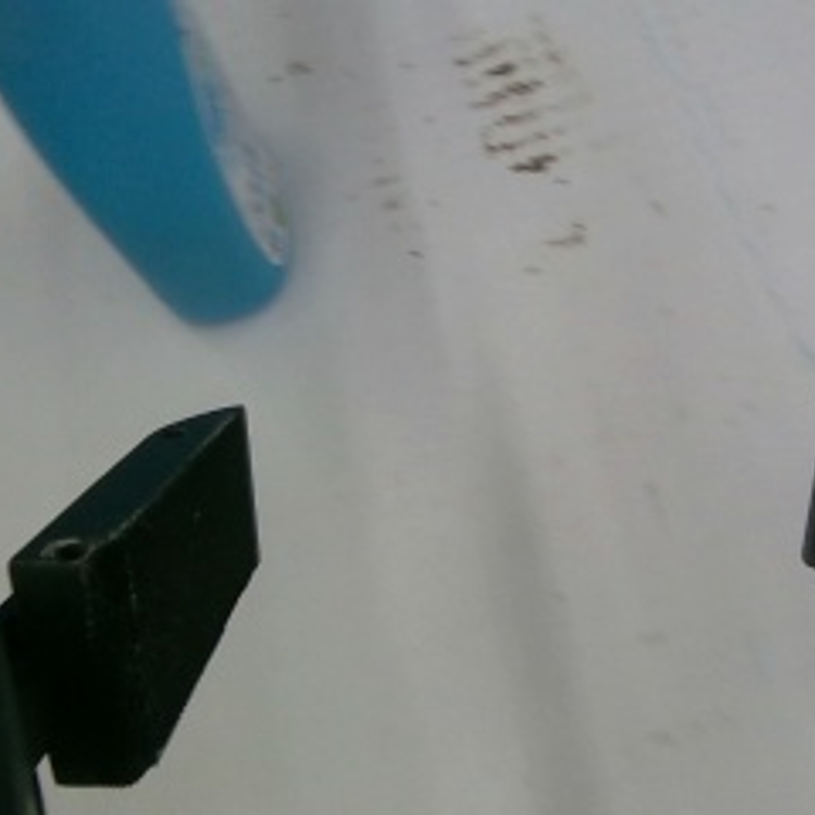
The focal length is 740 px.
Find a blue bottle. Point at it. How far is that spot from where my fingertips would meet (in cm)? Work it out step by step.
Where the fingertips would meet: at (522, 449), depth ≈ 11.2 cm
Blue bottle: at (103, 73), depth ≈ 15.5 cm
Ahead = object depth − fingertip depth = 15.5 − 11.2 = 4.3 cm
Right of the fingertips ≈ -8.5 cm
Down from the fingertips ≈ -7.7 cm
Distance = √(ahead² + right² + down²) = √(4.3² + (-8.5)² + (-7.7)²) = 12.2 cm
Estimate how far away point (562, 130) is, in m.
0.275
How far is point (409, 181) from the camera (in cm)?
27.1
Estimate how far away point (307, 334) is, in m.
0.253
